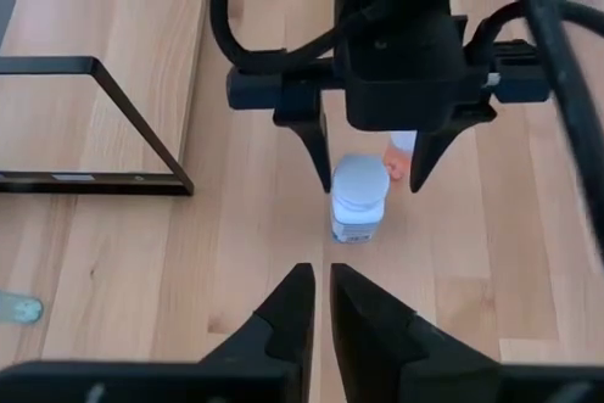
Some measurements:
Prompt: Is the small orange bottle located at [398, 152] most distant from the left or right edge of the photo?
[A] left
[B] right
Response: [A] left

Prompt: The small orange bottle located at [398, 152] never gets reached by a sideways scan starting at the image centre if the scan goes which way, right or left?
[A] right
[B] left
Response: [B] left

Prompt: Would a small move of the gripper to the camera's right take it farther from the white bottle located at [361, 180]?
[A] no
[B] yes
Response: [A] no

